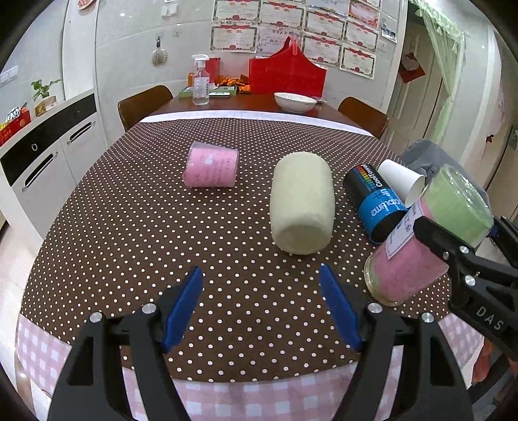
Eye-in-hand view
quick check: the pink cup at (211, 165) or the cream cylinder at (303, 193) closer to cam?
the cream cylinder

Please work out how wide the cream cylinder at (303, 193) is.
about 6.9 cm

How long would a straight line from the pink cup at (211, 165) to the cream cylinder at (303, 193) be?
about 13.1 cm

